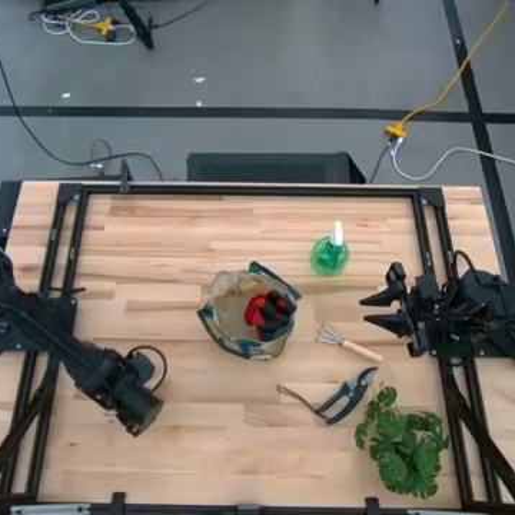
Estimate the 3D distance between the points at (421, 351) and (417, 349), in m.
0.010
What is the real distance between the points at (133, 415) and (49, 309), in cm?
29.1
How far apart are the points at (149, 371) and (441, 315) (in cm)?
56.1
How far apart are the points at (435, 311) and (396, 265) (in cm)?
12.4
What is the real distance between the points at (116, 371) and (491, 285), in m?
0.645
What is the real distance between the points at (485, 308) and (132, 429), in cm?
68.4
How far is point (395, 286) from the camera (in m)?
0.856
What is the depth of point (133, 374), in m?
0.768
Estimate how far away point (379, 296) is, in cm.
86.0
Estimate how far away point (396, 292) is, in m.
0.868
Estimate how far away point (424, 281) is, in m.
0.803
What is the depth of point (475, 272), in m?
0.787
